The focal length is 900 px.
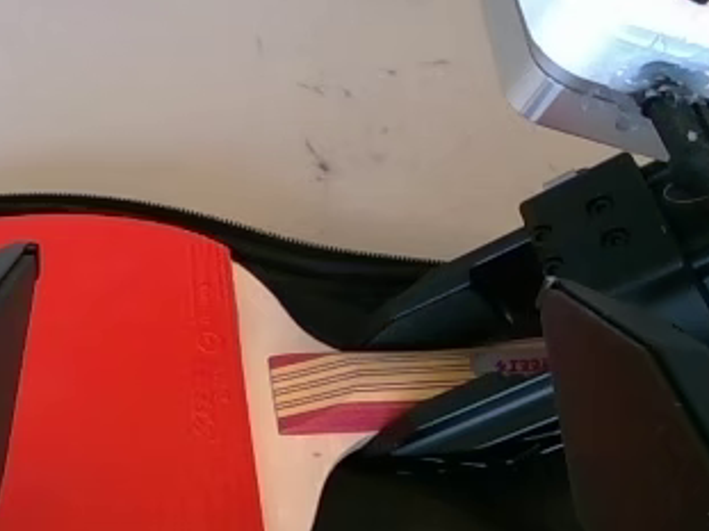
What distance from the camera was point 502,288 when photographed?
269 millimetres

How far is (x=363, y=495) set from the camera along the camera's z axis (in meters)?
0.252

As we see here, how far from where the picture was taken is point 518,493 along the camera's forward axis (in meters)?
0.261

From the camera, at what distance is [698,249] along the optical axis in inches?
8.34

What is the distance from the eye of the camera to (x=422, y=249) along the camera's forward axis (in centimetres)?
32.7

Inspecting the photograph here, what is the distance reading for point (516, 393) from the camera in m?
0.240

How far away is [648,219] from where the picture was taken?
22.0cm
